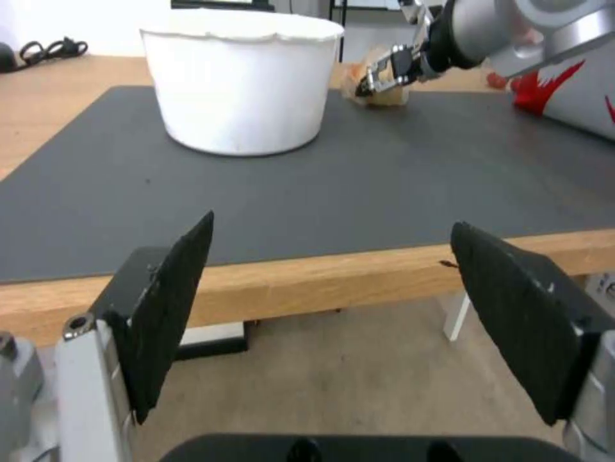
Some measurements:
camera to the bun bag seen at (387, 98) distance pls 487 mm
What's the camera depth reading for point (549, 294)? 80 mm
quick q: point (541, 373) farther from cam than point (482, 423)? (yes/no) No
